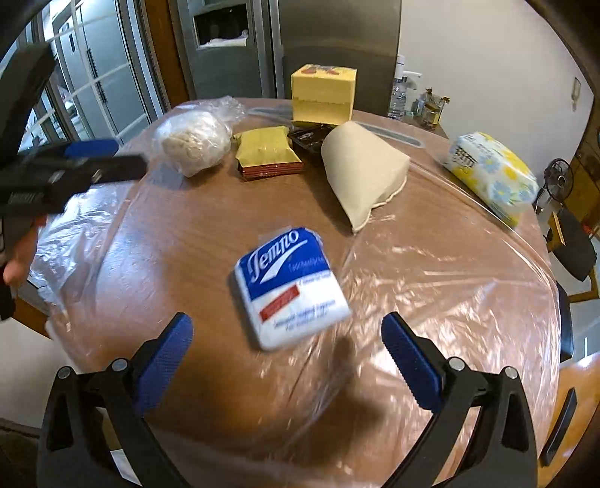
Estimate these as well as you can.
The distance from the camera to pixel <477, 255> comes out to 158 millimeters.
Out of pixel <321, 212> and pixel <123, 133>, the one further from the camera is pixel <123, 133>.
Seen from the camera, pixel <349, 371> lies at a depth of 121 millimeters.
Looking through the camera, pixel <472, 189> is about 198 millimeters away.
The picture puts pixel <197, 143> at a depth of 178 millimeters.
